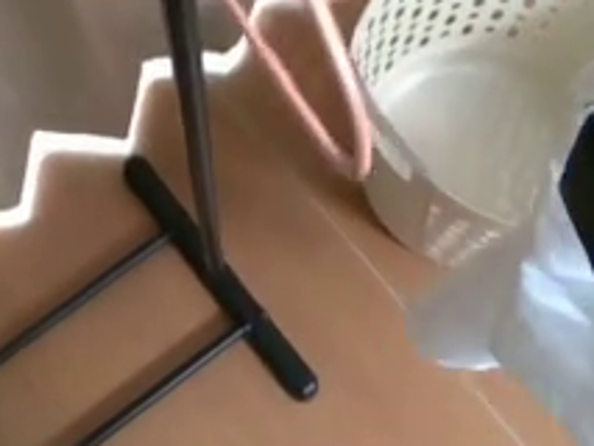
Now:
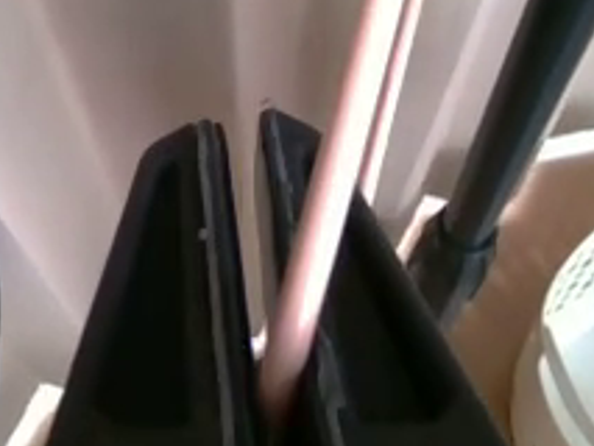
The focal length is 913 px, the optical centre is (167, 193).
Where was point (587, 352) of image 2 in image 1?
[415, 107]
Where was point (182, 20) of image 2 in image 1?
out of view
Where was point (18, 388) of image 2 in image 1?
out of view
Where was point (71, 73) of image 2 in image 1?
out of view
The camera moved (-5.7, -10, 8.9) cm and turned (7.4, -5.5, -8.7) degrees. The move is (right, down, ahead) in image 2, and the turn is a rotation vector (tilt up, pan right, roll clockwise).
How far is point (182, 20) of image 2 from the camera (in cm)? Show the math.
In image 1: out of view, so can't triangulate
Depth ≈ 63.0 cm
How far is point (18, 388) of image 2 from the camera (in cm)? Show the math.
In image 1: out of view, so can't triangulate
Depth ≈ 109.3 cm
